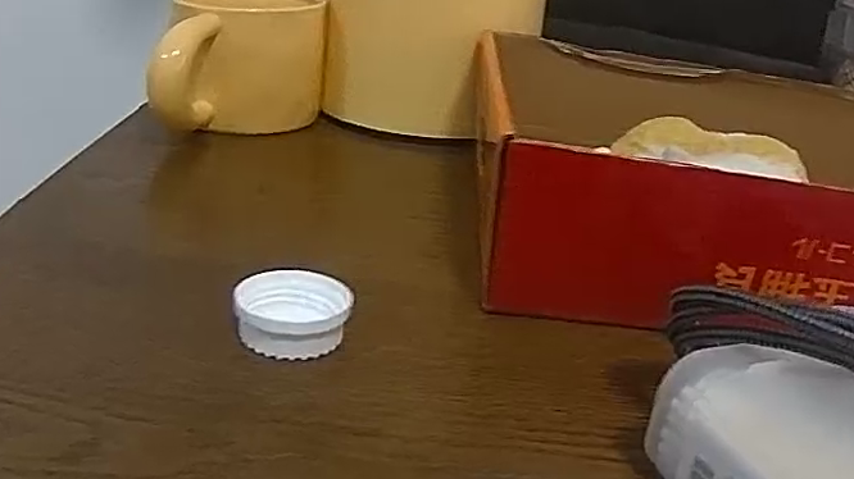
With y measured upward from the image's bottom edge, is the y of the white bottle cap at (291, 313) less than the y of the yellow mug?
yes
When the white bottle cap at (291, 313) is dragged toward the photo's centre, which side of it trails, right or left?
left
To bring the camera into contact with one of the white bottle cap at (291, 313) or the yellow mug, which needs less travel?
the white bottle cap
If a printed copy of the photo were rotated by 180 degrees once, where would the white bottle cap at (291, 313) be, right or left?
right
